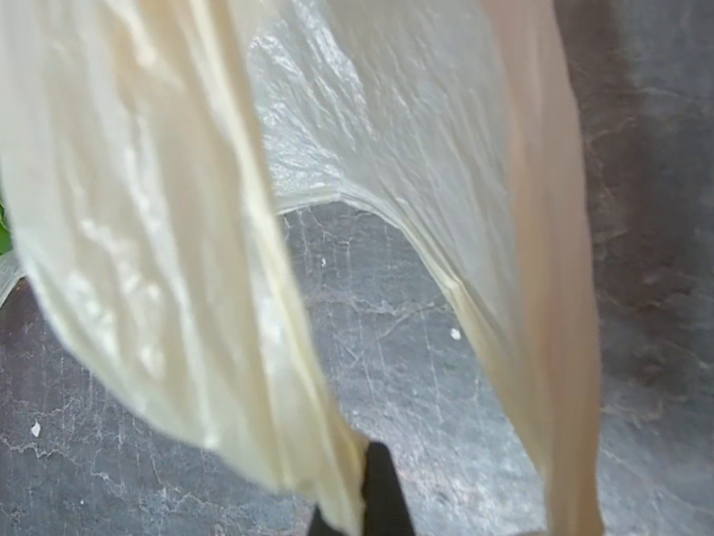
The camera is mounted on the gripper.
Say the depth of point 399,379. (in centimetres) Number only. Answer: 18.3
Quick one: depth of point 690,95 (centimetres)? Number only. Answer: 13.3
distance from camera to point 14,380 (centimetres)? Number only. Answer: 32.5
Estimate how far from the lens point 318,278 is. (in centimetres) Number only. Answer: 19.9
what is distance of point 646,148 to the camera
(in centimetres) Number only. Answer: 13.9
depth from camera for point 389,377
(in centimetres) Number only. Answer: 18.5
